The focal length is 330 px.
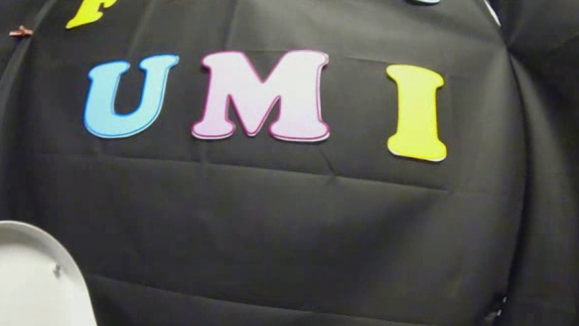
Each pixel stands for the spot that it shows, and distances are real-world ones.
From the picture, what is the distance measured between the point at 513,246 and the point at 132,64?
52.85 inches

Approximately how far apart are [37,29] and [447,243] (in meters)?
1.992

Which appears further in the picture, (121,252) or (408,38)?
(408,38)

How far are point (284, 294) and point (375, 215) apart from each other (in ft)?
1.034

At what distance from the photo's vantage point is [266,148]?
848 mm

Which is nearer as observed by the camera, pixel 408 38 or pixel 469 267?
pixel 469 267

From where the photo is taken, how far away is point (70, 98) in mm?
971

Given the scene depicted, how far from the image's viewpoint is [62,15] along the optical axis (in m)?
1.164

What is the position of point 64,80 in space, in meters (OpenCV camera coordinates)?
(-0.840, -0.419, 1.007)

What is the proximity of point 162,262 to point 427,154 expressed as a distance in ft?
2.542

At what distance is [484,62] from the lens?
36.20 inches

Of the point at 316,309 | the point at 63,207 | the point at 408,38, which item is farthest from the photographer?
the point at 408,38

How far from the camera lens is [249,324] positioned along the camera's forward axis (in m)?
0.695

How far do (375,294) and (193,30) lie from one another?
1086mm

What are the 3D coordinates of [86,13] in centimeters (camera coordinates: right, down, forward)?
(-86.7, -84.7, 112.7)

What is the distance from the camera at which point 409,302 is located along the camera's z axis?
2.266 feet

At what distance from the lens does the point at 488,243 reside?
2.387 ft

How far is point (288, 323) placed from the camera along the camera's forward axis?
2.270 ft

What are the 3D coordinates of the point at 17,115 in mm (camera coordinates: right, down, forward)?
(-1084, -295, 982)

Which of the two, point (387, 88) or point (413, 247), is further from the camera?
point (387, 88)

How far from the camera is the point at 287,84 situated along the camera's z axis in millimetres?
912

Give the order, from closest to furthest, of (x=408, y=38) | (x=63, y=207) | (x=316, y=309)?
(x=316, y=309) → (x=63, y=207) → (x=408, y=38)

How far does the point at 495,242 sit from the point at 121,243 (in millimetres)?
1025
